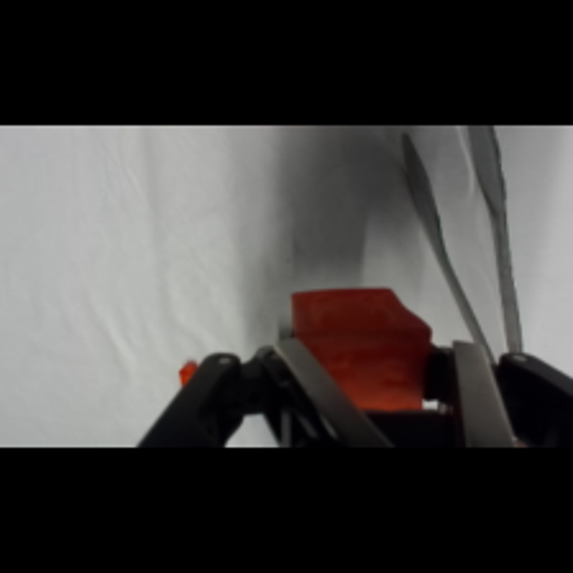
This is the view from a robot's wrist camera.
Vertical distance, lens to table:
27.1 centimeters
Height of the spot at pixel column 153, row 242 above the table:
0.0 centimeters
